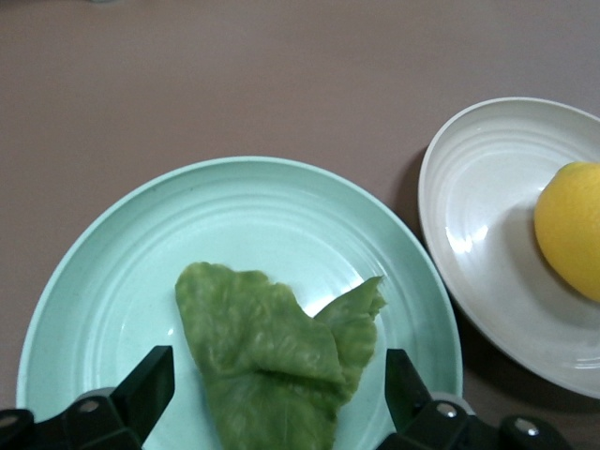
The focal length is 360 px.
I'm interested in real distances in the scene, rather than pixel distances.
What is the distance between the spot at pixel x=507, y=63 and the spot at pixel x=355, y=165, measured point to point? Best guess: 19.0 cm.
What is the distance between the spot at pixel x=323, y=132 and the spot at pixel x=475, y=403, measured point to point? Best guess: 19.1 cm.
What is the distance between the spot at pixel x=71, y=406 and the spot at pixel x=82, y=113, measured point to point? Best guess: 19.5 cm.
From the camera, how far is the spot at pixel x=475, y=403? About 19.6 cm from the camera.
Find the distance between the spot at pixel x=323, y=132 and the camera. It's about 25.6 cm away.
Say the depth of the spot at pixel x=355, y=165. The camera is 24.8 cm from the spot at pixel x=355, y=165.
